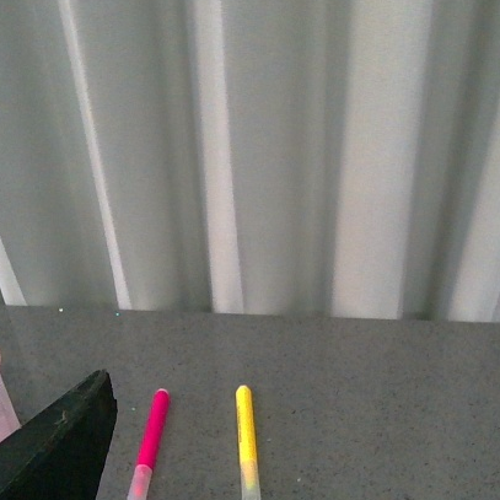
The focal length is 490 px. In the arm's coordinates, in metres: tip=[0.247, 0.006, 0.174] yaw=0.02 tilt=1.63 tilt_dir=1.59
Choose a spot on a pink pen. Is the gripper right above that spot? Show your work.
Pink pen: pixel (146, 446)
Spot straight below the gripper: below the picture
Offset right in the picture ≈ -0.125 m
Offset up in the picture ≈ 0.248 m
Picture right, in the arm's axes = (cos(yaw), sin(yaw)) = (cos(0.02), sin(0.02)) = (1.000, 0.020)
Picture up, in the arm's axes = (-sin(yaw), cos(yaw)) = (-0.020, 1.000)
Move = offset right × picture right + offset up × picture up = -0.125 × (1.000, 0.020) + 0.248 × (-0.020, 1.000) = (-0.130, 0.245) m
New position = tip + move = (0.247, 0.006) + (-0.130, 0.245) = (0.117, 0.251) m
Length of the move = √((-0.130)² + 0.245²) = 0.277 m
Lined up (within 0.02 m)? 0.277 ≥ 0.02, so no
